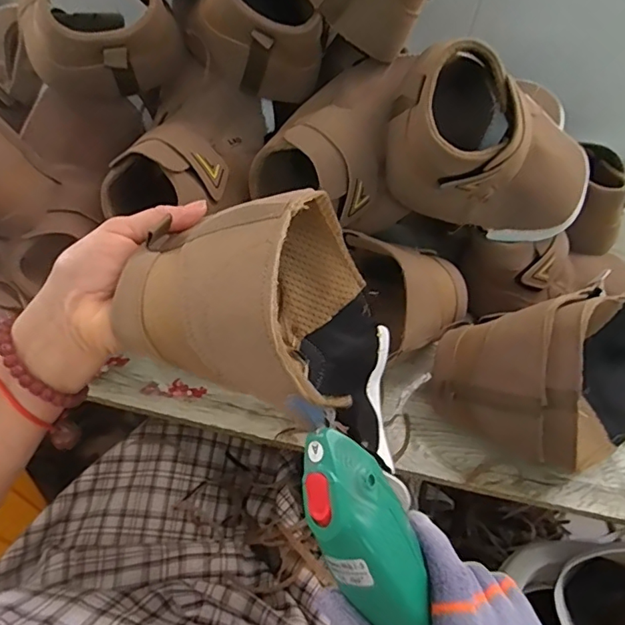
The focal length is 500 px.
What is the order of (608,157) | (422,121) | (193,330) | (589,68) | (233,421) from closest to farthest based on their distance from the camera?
(193,330)
(422,121)
(233,421)
(608,157)
(589,68)

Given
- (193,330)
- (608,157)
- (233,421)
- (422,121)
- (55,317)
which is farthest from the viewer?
(608,157)

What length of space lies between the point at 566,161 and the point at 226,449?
0.50 m

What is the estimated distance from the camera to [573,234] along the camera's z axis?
0.67 m

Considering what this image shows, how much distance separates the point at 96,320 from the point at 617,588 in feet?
2.47

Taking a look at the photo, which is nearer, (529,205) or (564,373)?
(564,373)

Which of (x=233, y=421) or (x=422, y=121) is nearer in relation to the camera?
(x=422, y=121)

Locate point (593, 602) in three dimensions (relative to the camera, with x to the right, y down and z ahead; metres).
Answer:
(0.380, 0.393, 0.678)

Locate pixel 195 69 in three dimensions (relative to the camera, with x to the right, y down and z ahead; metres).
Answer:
(-0.132, -0.273, 0.562)

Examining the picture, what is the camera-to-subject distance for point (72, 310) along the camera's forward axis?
0.29 meters

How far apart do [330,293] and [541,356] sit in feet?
0.68

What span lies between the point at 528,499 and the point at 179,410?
37.8 centimetres

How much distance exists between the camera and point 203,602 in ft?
1.35

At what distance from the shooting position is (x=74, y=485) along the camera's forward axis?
20.32 inches

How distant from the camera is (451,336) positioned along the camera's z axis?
1.695 ft

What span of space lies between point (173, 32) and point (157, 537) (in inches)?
20.49

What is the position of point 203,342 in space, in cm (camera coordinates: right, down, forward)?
(-5.6, 1.5, 25.9)

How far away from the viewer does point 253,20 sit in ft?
1.56

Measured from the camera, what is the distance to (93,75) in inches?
21.08

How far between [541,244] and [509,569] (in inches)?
15.31

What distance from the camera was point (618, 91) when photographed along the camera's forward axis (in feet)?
2.56

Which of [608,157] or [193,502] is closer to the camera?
[193,502]

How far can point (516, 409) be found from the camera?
46.7cm
